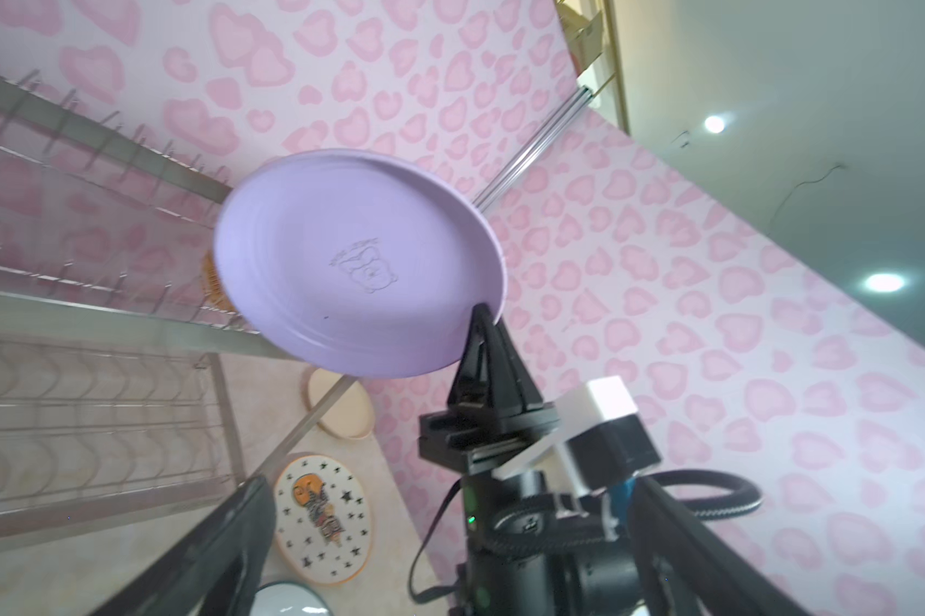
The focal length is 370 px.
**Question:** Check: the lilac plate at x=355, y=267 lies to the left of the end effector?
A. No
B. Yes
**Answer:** B. Yes

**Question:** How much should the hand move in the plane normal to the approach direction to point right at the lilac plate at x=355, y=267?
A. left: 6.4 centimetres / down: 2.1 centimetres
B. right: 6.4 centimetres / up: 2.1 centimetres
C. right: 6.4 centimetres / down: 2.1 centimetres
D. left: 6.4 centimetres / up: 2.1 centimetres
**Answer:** A. left: 6.4 centimetres / down: 2.1 centimetres

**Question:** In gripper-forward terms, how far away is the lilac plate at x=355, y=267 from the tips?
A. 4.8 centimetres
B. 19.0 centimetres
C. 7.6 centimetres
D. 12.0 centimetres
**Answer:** B. 19.0 centimetres

